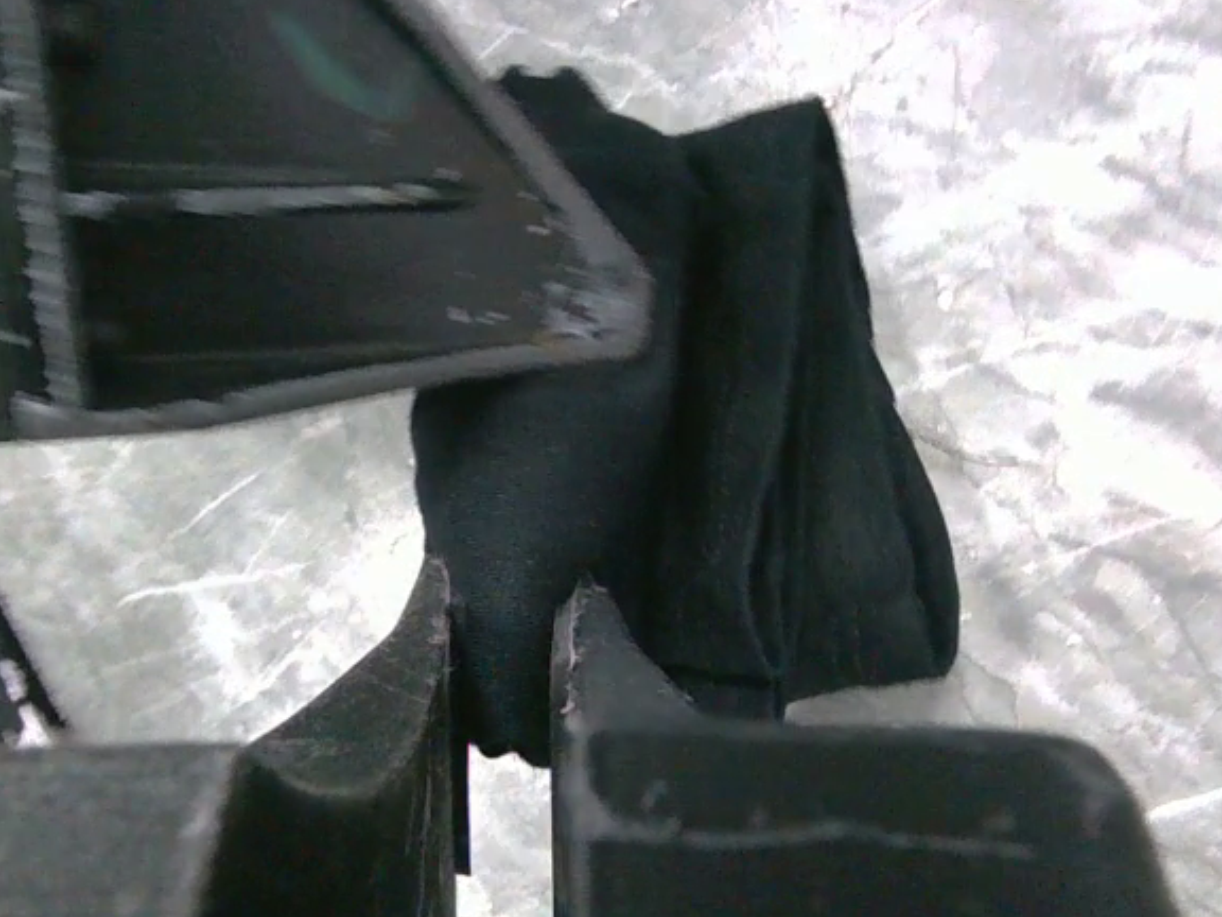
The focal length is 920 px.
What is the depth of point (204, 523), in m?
0.213
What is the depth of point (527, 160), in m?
0.120
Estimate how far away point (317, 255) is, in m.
0.110
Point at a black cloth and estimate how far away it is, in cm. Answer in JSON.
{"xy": [696, 474], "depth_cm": 14.8}
